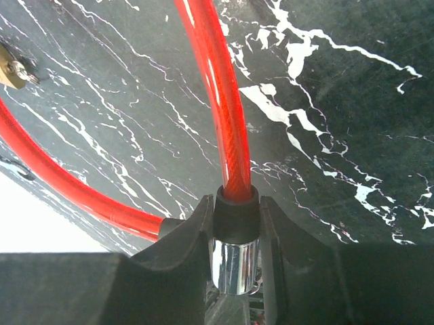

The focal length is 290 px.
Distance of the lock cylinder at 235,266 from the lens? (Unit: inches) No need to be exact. Roughly 6 inches
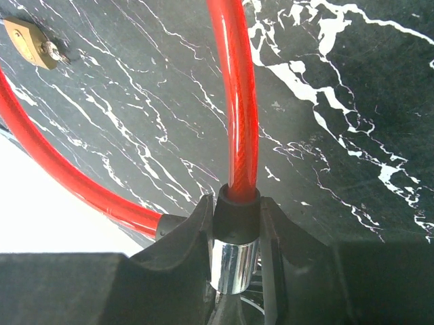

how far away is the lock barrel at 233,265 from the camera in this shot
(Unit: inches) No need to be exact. Roughly 6 inches
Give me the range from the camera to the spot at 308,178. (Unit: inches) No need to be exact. Roughly 8 inches
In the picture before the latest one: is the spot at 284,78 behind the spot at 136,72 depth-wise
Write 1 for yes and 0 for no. 0
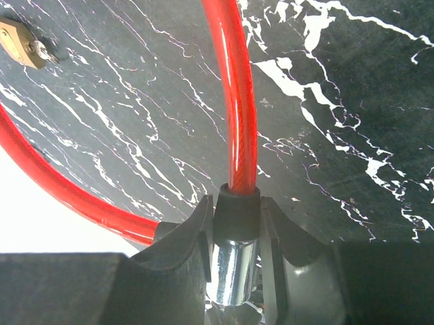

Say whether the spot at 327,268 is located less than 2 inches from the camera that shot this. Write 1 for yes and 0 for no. 1
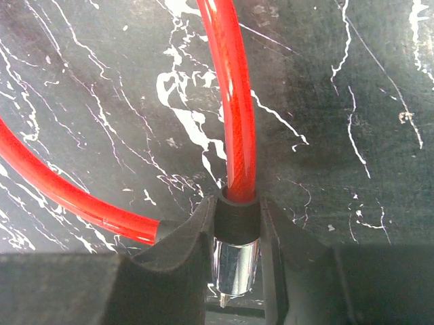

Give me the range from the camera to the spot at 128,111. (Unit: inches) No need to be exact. Roughly 8 inches
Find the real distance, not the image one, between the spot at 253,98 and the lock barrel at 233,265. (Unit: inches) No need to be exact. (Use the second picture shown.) Roughly 3 inches
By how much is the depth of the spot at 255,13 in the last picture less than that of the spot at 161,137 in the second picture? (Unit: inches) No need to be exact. 5 inches
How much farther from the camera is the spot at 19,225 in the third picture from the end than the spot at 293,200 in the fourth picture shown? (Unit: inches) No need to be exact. 17 inches
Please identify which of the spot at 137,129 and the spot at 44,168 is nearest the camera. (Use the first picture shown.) The spot at 44,168
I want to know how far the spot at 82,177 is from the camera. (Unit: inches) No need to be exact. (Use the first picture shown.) Roughly 15 inches
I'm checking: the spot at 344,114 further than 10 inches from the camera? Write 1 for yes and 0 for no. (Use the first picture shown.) 0
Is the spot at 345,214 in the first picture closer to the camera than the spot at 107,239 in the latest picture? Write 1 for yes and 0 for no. 1
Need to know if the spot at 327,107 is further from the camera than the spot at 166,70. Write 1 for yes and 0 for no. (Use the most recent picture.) 0
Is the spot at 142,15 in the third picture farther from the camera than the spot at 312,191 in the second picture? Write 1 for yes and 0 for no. 0
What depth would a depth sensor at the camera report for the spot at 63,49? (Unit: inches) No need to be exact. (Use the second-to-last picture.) Roughly 10 inches
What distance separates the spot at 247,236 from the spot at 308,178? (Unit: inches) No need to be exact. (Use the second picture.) Roughly 3 inches
